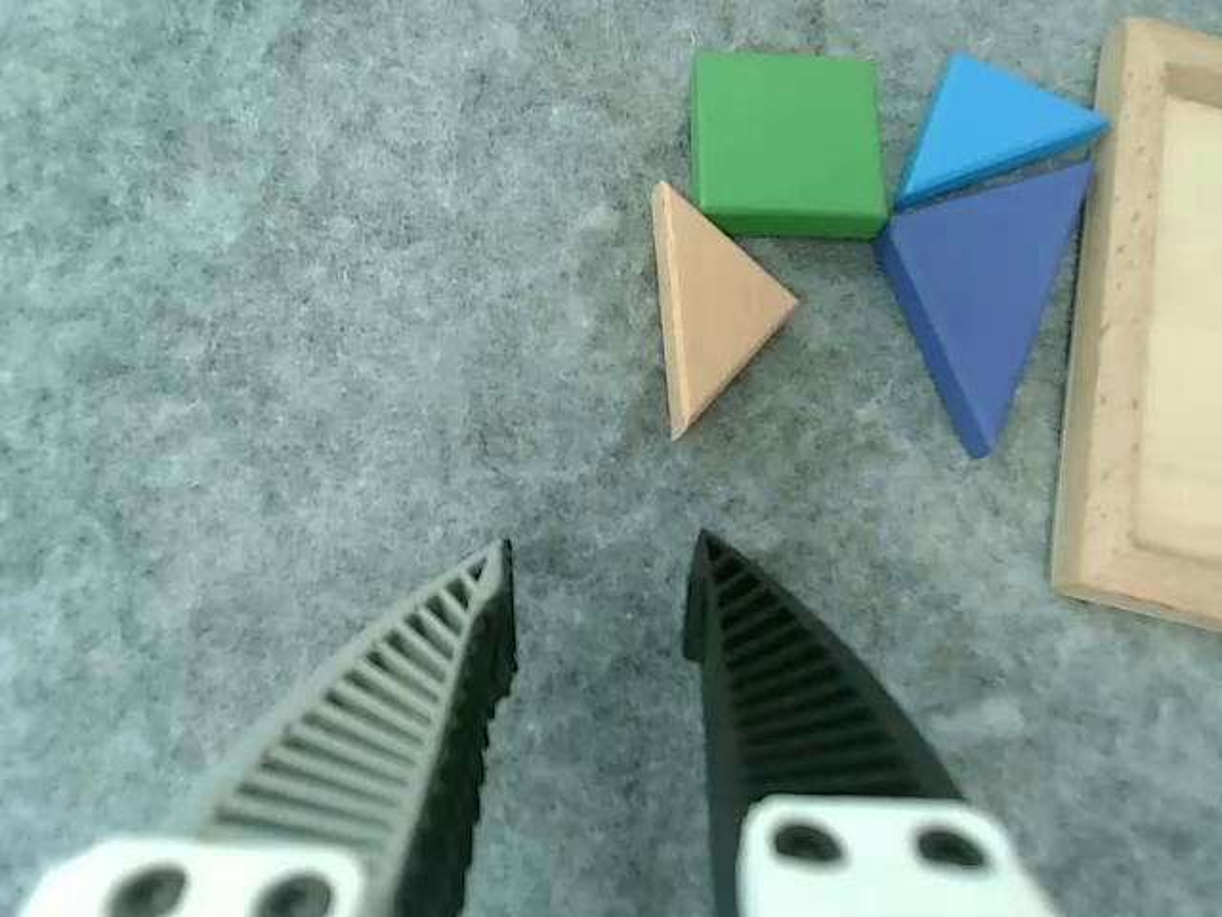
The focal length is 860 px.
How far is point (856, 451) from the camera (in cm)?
15.9
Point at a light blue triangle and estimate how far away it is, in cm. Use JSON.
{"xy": [990, 123], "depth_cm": 16.8}
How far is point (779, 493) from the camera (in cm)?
15.6
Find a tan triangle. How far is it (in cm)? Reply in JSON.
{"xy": [722, 304], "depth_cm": 15.3}
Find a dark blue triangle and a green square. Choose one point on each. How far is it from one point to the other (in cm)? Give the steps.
Dark blue triangle: at (969, 262), depth ≈ 16.2 cm
Green square: at (787, 153), depth ≈ 16.1 cm
Gap in the image plane ≈ 4.0 cm
Depth gap = 16.2 - 16.1 = 0.1 cm
Straight-line distance = √(gap in the image plane² + depth gap²) = √(4.0² + 0.1²) = 4.0 cm
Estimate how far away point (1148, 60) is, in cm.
17.5
